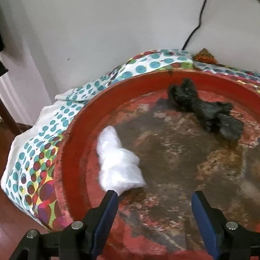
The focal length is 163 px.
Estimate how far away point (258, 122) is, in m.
0.23
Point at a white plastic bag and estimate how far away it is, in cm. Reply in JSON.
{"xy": [117, 163], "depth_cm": 15.2}
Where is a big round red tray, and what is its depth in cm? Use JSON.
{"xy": [72, 136], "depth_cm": 18.5}
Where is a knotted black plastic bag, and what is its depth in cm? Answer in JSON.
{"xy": [206, 112], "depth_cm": 21.0}
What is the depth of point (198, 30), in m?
0.34
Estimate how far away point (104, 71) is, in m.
0.53
